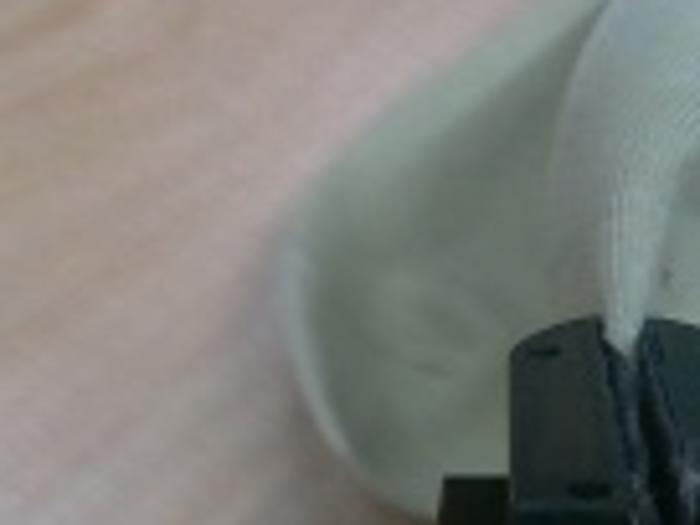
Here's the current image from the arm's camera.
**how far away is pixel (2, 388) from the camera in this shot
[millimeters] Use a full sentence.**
Pixel (2, 388) is at a depth of 180 mm.

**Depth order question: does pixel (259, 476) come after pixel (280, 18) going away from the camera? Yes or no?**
no

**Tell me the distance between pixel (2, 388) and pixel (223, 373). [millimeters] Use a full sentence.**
The 3D distance between pixel (2, 388) and pixel (223, 373) comes to 34 mm.

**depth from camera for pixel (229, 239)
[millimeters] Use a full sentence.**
Seen from the camera, pixel (229, 239) lies at a depth of 191 mm.

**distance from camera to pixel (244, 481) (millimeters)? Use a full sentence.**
From the lens, pixel (244, 481) is about 170 mm away.

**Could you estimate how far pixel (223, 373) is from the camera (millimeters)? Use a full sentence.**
In camera coordinates, pixel (223, 373) has a depth of 178 mm.

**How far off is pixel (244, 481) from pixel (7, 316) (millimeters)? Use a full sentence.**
The direct distance between pixel (7, 316) and pixel (244, 481) works out to 47 mm.

